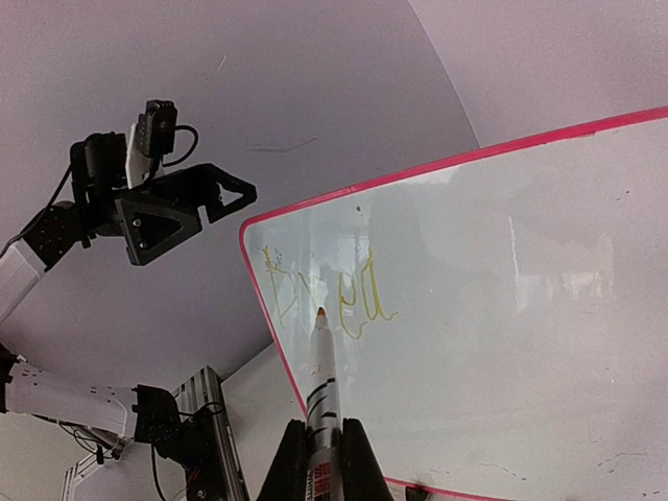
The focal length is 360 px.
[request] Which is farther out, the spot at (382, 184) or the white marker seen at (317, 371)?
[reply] the spot at (382, 184)
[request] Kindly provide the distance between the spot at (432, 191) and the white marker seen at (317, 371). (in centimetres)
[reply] 13.8 centimeters
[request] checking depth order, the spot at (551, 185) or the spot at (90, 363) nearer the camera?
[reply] the spot at (551, 185)
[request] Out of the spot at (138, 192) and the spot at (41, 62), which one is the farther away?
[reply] the spot at (41, 62)
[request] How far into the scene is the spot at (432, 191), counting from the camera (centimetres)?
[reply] 20.6 centimeters
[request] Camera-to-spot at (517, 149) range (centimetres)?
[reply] 16.4 centimeters
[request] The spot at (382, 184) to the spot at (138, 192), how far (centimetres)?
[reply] 20.8 centimeters
